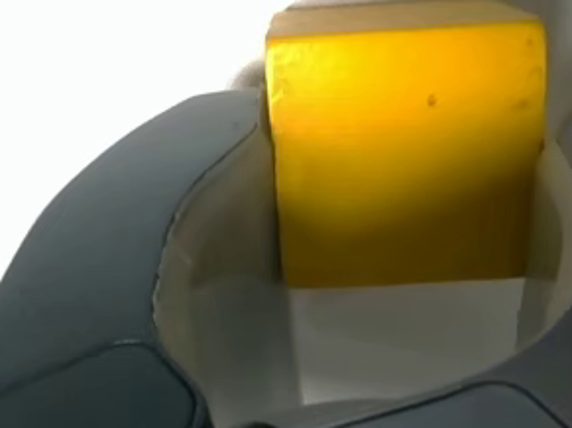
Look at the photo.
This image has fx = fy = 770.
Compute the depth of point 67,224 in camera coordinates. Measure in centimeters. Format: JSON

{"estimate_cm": 9.4}

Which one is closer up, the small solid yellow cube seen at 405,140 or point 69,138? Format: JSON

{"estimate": "small solid yellow cube seen at 405,140"}

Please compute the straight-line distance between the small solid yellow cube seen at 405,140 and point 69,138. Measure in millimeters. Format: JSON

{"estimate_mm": 80}

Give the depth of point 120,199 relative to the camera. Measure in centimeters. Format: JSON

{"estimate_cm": 9.7}

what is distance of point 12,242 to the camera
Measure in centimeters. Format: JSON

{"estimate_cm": 16.9}

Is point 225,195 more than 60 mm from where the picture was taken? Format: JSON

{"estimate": true}

